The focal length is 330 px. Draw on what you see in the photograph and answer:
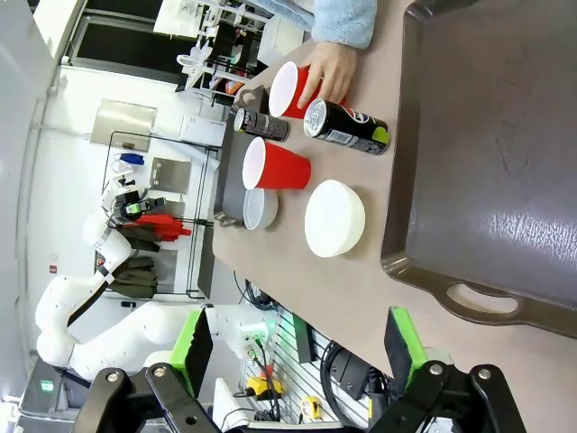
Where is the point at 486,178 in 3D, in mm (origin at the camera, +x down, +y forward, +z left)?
(-48, 301, -203)

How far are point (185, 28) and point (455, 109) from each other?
252.7 cm

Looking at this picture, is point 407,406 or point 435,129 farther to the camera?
point 435,129

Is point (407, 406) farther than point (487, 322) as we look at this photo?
No

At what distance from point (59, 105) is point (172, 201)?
1.90 metres

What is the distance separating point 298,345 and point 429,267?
548 millimetres

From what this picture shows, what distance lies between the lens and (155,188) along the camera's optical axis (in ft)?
12.22

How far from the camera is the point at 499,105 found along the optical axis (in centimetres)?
28.5

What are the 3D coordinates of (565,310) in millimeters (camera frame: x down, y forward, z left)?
(77, 209, -240)

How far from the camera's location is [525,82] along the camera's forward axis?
0.837 ft

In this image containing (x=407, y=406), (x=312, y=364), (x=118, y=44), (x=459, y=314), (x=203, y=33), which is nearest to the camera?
(x=407, y=406)

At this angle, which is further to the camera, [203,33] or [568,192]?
[203,33]

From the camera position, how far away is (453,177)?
0.34 metres

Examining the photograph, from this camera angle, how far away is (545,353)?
22.1cm

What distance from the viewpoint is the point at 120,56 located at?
10.670 feet

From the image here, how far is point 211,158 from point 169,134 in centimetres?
61.2

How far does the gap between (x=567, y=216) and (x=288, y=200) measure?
53.0 centimetres

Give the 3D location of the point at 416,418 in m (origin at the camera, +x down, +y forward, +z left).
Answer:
(0.050, 0.070, -0.032)

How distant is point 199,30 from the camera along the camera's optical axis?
2.22 m

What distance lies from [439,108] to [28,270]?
4.35 m

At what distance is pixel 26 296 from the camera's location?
298.4 centimetres

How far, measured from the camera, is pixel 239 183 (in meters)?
0.92

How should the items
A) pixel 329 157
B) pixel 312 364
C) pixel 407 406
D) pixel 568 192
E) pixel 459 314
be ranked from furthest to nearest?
pixel 312 364
pixel 329 157
pixel 459 314
pixel 568 192
pixel 407 406
